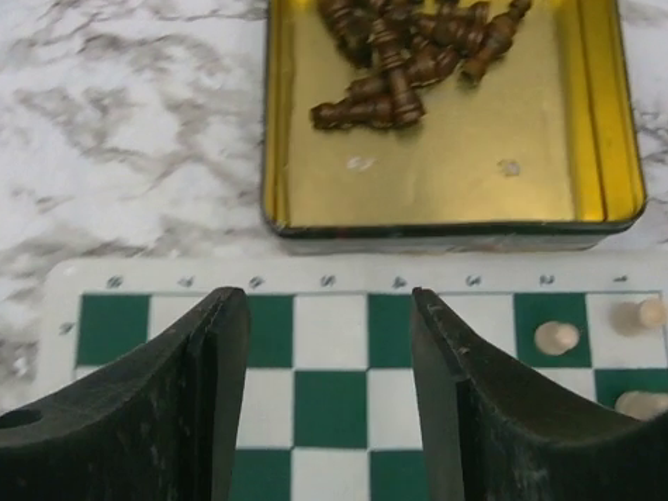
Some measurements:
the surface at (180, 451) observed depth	0.091 m
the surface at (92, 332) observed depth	0.316 m
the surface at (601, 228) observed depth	0.263 m
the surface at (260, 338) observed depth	0.311 m
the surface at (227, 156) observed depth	0.332 m
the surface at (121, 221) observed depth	0.328 m
